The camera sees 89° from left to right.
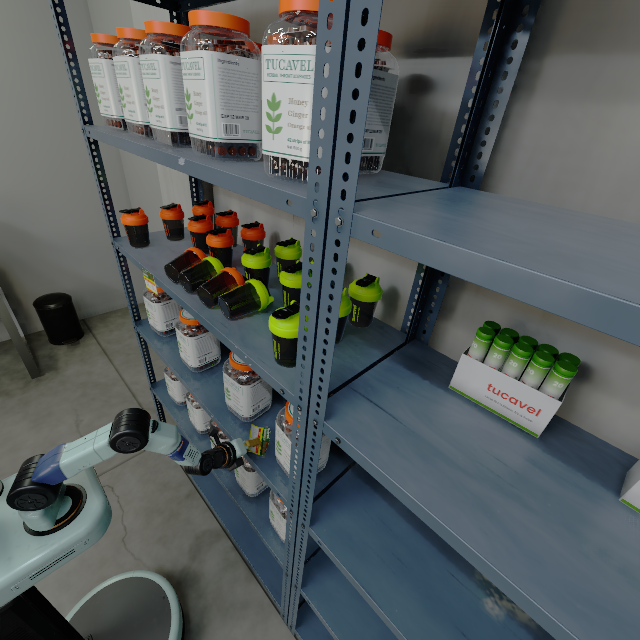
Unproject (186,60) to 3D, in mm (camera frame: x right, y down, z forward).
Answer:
(-258, -502, 629)

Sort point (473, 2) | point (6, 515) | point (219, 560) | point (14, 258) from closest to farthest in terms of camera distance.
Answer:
point (473, 2) < point (6, 515) < point (219, 560) < point (14, 258)

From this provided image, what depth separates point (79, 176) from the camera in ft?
8.380

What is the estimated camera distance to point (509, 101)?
2.103 ft

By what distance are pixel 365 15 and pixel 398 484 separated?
637mm

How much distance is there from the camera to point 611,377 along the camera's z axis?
0.670m

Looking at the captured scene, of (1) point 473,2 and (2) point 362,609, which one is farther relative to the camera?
(2) point 362,609

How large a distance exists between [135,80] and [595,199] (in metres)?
1.080

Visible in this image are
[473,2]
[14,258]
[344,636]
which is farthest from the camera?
[14,258]

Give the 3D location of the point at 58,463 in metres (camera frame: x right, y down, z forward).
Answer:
(-0.522, 0.286, 0.649)

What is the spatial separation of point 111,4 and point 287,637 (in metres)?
3.444

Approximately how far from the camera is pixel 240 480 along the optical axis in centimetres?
129.8

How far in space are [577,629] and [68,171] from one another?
3426 mm

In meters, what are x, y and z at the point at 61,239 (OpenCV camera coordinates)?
(-2.104, -0.655, 2.648)

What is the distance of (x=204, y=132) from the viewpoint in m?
0.661

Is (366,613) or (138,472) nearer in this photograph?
(366,613)

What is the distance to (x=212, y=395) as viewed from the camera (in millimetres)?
1213

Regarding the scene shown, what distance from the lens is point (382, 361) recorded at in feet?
2.662

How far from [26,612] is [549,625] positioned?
1.065 meters

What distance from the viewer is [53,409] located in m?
2.147

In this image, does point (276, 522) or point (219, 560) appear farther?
point (219, 560)

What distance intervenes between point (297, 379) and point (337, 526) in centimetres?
48.9

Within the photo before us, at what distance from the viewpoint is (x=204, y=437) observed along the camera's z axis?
152.7 cm
